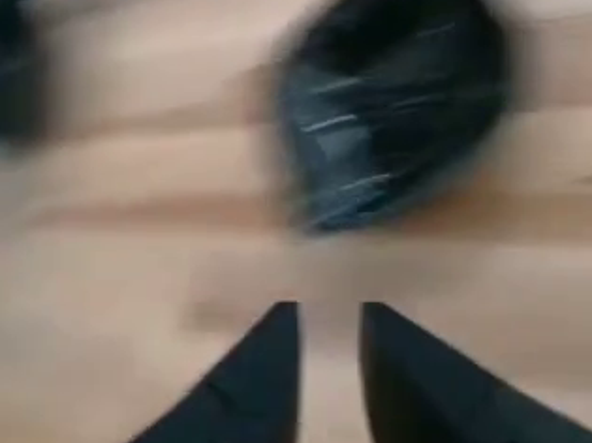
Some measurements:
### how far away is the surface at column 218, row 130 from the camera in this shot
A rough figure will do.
26 cm

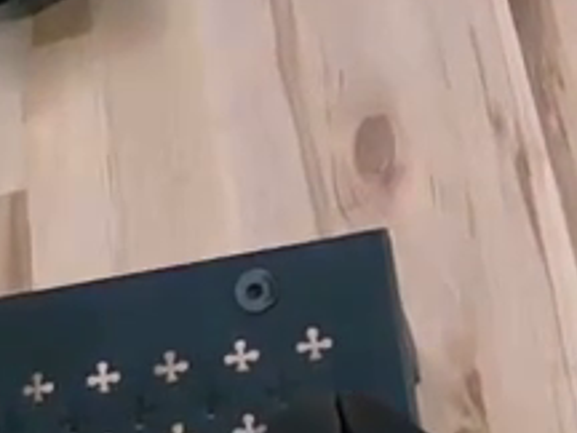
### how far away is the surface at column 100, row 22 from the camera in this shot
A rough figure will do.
41 cm

